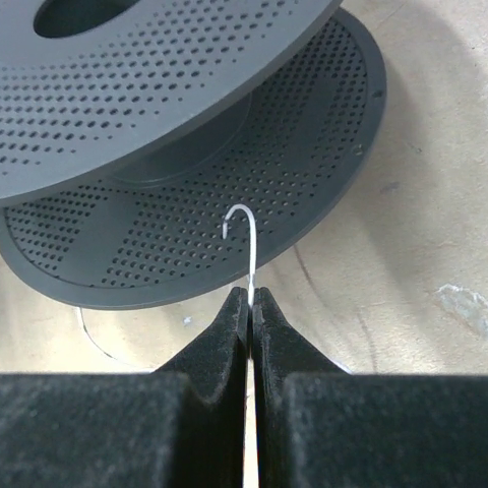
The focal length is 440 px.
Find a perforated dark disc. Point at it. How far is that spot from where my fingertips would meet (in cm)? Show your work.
Where the fingertips would meet: pixel (250, 296), depth ~ 15.0 cm
Perforated dark disc: pixel (116, 246), depth ~ 17.5 cm
Forward = object depth - fingertip depth = 17.5 - 15.0 = 2.5 cm
Right of the fingertips ~ -5.4 cm
Down from the fingertips ~ -1.7 cm
Total distance = sqrt(forward**2 + right**2 + down**2) = sqrt(2.5**2 + (-5.4)**2 + (-1.7)**2) = 6.2 cm
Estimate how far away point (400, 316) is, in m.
0.198
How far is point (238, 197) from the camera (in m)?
0.165
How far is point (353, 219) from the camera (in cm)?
21.7
